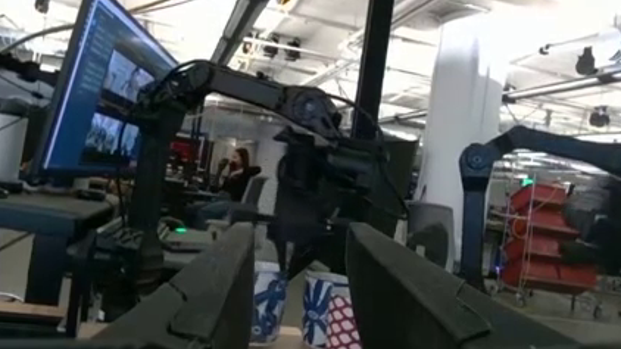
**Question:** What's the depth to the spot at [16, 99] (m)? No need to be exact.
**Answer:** 1.27 m

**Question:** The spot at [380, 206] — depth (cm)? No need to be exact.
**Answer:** 68 cm

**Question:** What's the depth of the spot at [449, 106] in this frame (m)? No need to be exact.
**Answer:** 3.76 m

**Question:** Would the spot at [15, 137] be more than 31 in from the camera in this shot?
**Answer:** yes

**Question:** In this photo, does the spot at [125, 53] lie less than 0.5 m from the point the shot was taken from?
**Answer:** no

